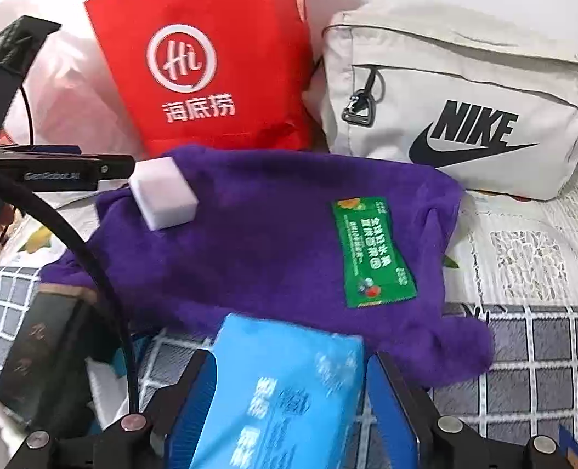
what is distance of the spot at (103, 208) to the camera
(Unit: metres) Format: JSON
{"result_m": 0.354}
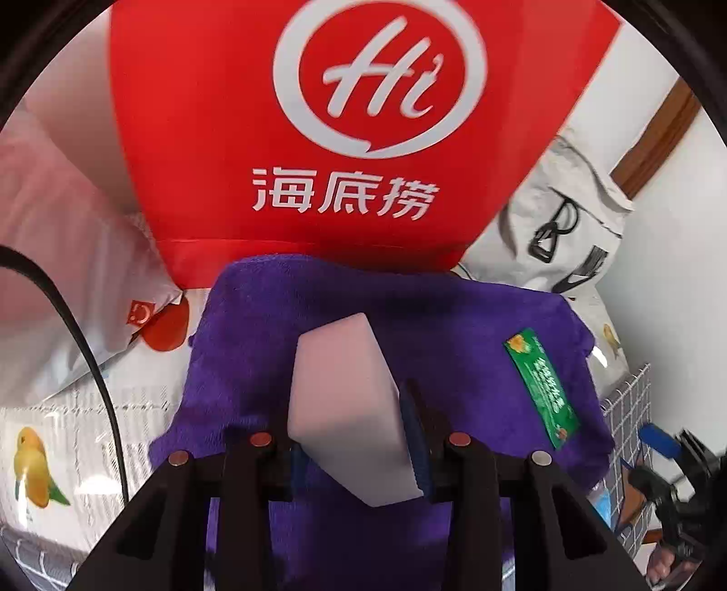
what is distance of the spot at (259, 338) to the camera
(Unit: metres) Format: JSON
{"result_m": 0.149}
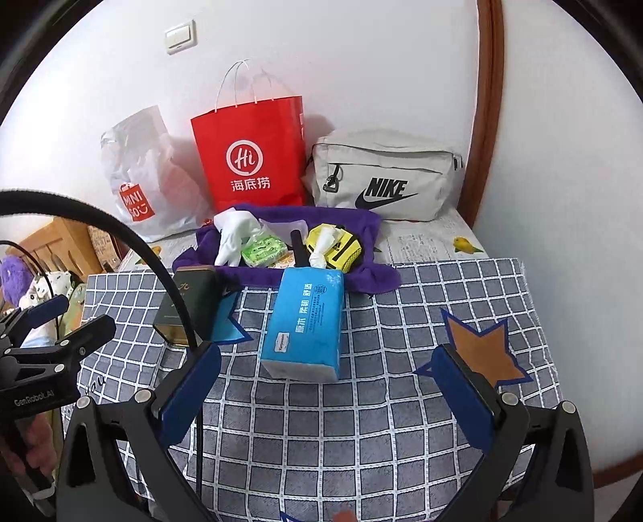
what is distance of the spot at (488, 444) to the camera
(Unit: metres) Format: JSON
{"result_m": 0.052}
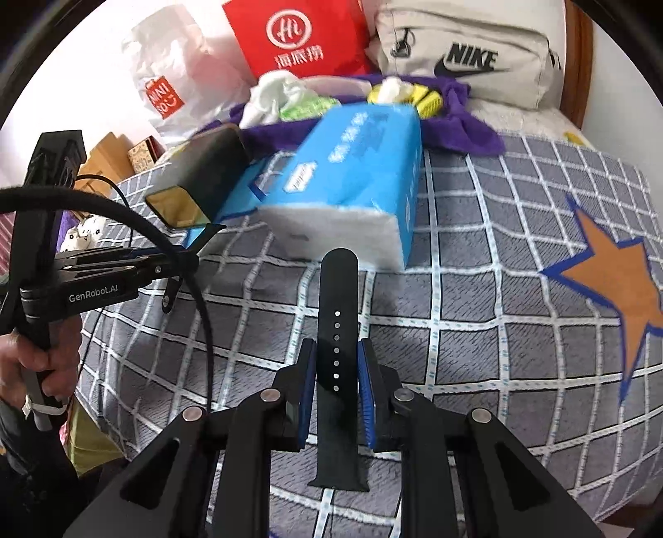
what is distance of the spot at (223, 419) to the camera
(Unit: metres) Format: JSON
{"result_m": 0.071}
